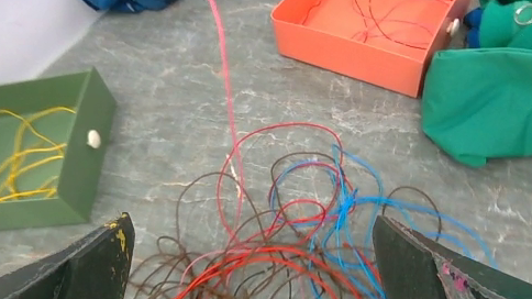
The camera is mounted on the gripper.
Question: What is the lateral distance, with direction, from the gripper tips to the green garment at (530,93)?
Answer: Right by 25.8 cm

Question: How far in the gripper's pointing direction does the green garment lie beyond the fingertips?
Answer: 23.0 cm

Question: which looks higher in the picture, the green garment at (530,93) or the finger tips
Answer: The green garment at (530,93)

